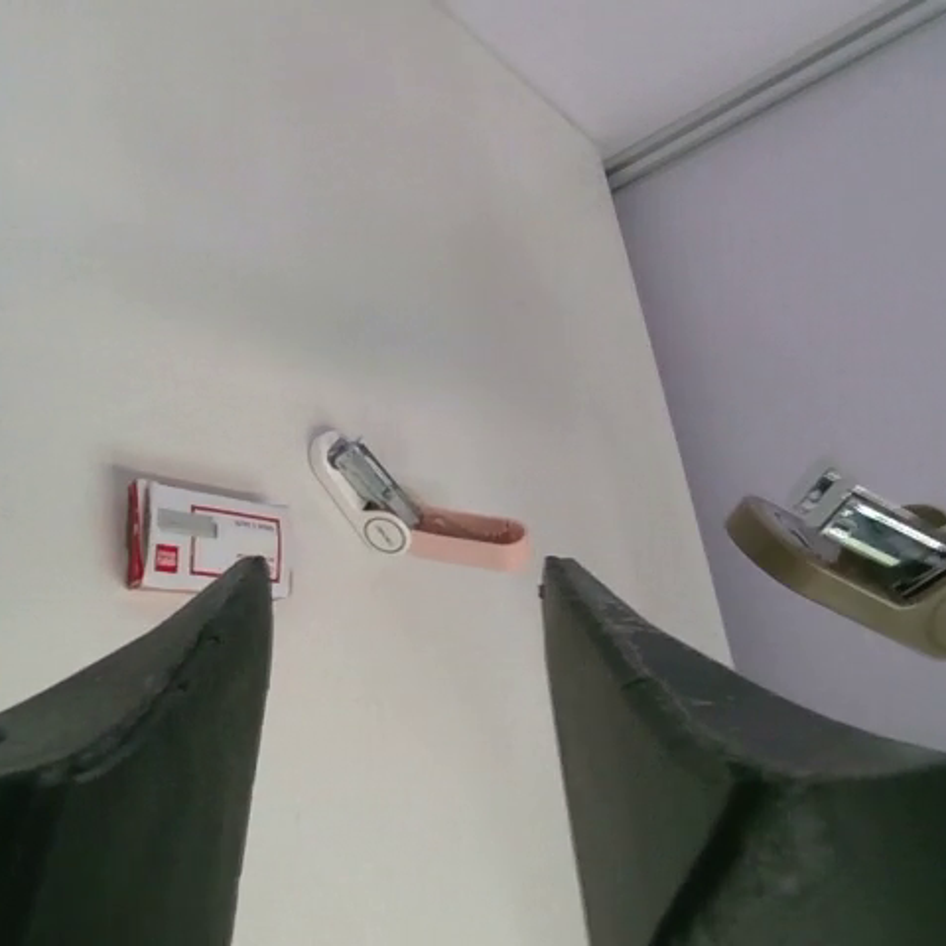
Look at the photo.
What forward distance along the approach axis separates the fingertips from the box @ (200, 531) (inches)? Approximately 4.2 in
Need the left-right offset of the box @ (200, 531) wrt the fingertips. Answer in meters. Left by 0.080 m
